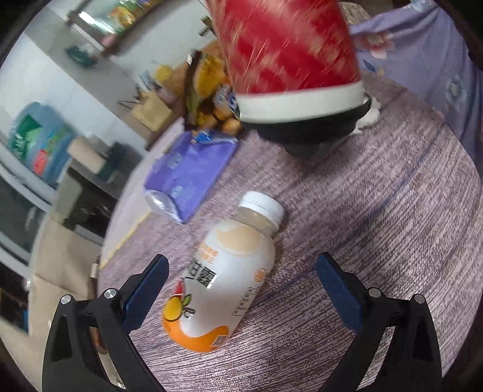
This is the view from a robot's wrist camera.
Operator: Which one is less deep in the scene, the purple packet located at x=190, y=172 or the purple woven tablecloth located at x=378, y=211?
(A) the purple woven tablecloth
(B) the purple packet
Robot: (A)
Operator: distance from camera to the point at x=295, y=266?
(A) 14.2 in
(B) 22.3 in
(C) 9.0 in
(D) 5.7 in
Robot: (D)
Operator: How far would I have to move to get from the purple packet located at x=190, y=172 to the purple woven tablecloth located at x=378, y=211 in a straight line?
(A) 19.7 in
(B) 73.2 in
(C) 37.9 in
(D) 10.2 in
Robot: (D)
Operator: Which is farther out, the point at x=341, y=304 or the point at x=149, y=234?
(A) the point at x=341, y=304
(B) the point at x=149, y=234
Robot: (B)
Operator: depth from camera for the point at x=397, y=183
(A) 13.5 in
(B) 8.1 in
(C) 4.9 in
Robot: (C)
Operator: How far does the camera sit from the point at x=222, y=297?
(A) 8.5 in
(B) 16.2 in
(C) 4.5 in
(D) 30.7 in
Robot: (C)
Operator: Need depth of the point at x=170, y=244 from the camera.
(A) 28.5 in
(B) 16.7 in
(C) 48.5 in
(D) 9.8 in
Robot: (D)
